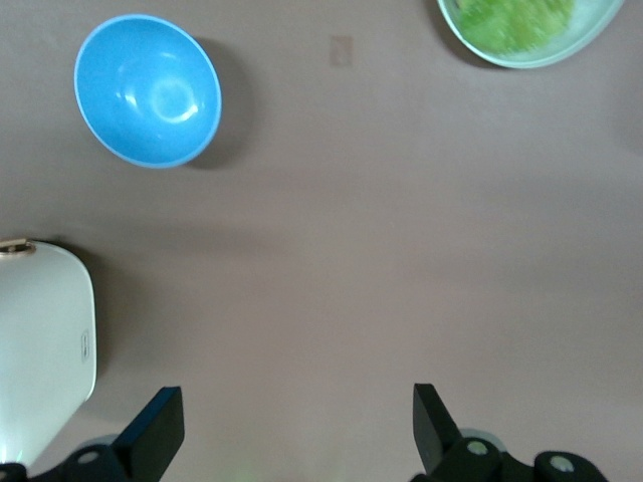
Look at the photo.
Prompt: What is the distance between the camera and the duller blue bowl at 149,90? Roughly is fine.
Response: 404 mm

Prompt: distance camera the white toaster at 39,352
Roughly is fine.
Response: 387 mm

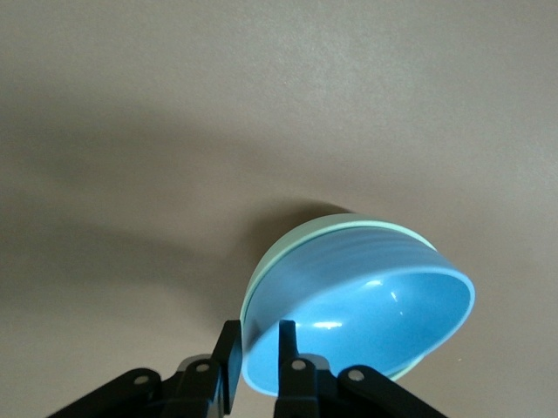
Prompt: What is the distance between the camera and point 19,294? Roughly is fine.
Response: 223 mm

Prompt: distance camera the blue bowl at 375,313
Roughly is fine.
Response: 244 mm

